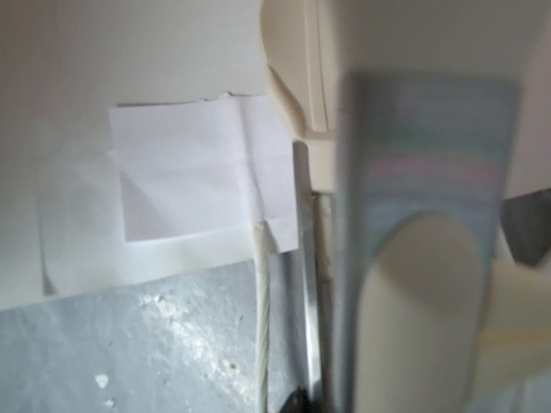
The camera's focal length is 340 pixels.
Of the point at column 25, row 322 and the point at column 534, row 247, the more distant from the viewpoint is the point at column 25, row 322.
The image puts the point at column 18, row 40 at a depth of fourteen centimetres.
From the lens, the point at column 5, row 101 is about fourteen centimetres away.
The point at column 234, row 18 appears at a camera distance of twelve centimetres.
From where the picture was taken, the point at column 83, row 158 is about thirteen centimetres away.
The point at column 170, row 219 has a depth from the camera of thirteen centimetres.
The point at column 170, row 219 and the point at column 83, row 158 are three centimetres apart.
